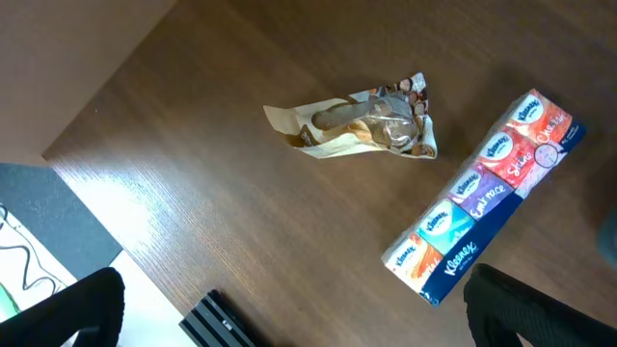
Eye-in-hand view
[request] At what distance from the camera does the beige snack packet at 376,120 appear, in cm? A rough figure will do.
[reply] 38 centimetres.
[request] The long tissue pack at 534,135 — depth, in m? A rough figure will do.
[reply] 0.35 metres.
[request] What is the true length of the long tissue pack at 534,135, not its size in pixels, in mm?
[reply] 262 millimetres.
